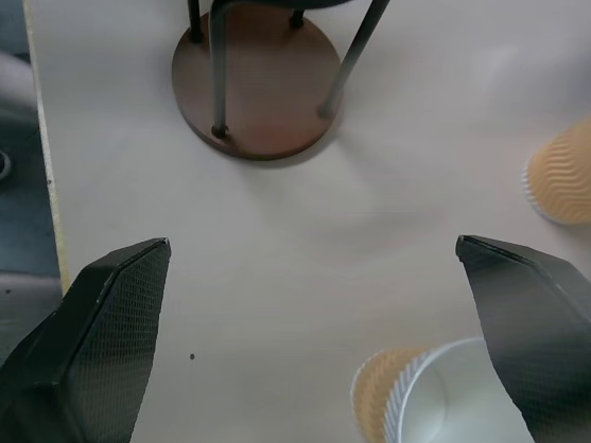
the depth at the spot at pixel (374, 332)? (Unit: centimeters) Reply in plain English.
Around 23.9 cm.
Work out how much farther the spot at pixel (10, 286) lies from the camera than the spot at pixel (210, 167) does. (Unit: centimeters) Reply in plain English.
Approximately 11.0 cm.
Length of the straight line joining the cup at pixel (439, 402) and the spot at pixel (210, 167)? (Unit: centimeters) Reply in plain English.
Somewhere around 18.3 cm.
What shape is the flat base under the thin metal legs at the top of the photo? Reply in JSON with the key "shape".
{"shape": "round"}
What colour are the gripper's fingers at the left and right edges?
The gripper's fingers are black or very dark grey.
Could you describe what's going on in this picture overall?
A gripper is looking down at a pale surface, with one of its fingers on each side of the view. Near the top, dark metal legs stand on a brown base, and ridged cup-like items sit at the lower right and at the right edge. A dark area with some metallic parts shows past the surface's edge on the left.
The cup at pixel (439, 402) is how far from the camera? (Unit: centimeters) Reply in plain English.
About 23.4 cm from the camera.
